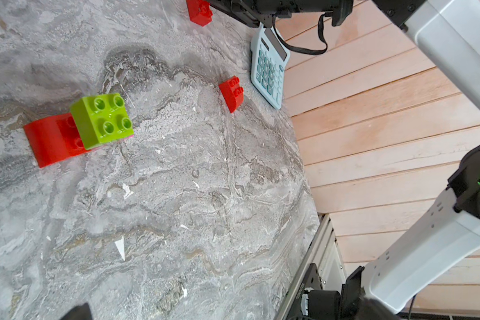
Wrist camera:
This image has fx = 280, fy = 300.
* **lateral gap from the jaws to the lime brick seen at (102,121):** Left 8.6 centimetres.
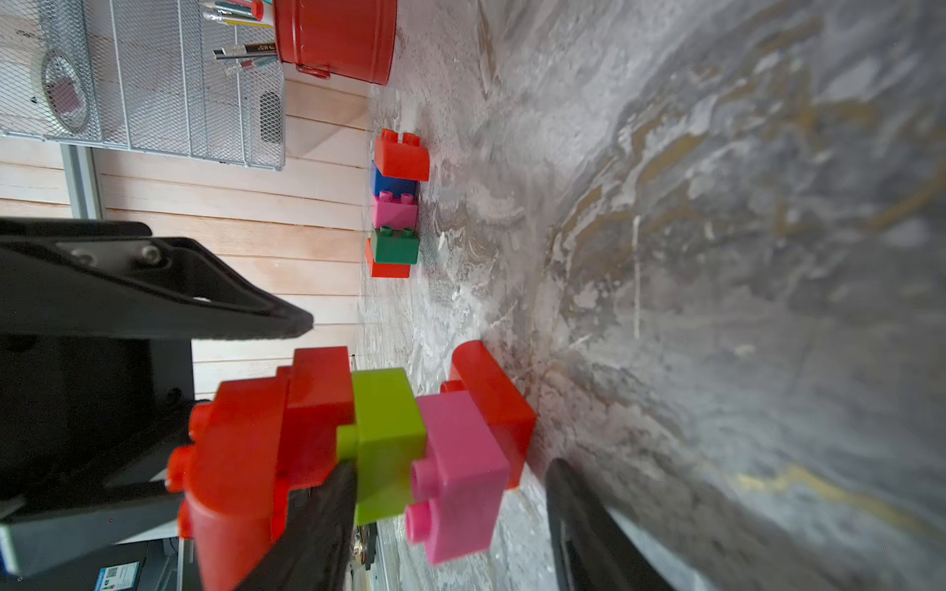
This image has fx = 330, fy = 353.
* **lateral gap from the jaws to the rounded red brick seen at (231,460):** Left 5.7 centimetres.
